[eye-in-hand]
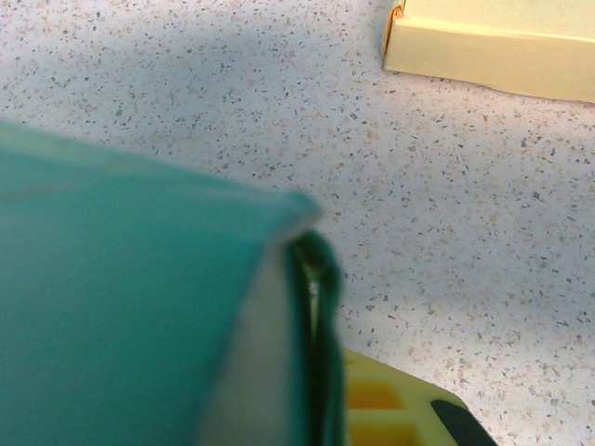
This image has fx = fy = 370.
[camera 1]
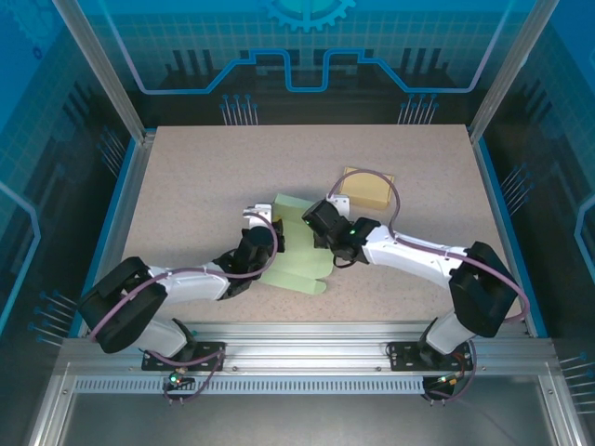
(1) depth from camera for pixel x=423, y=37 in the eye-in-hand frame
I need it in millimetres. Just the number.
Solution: 192
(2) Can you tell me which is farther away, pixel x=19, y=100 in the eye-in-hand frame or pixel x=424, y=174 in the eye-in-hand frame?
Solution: pixel x=19, y=100 in the eye-in-hand frame
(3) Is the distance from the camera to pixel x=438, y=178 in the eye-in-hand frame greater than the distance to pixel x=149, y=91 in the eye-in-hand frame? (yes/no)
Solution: no
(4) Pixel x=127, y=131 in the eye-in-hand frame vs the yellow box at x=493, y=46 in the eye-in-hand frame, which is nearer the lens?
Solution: yellow box at x=493, y=46 in the eye-in-hand frame
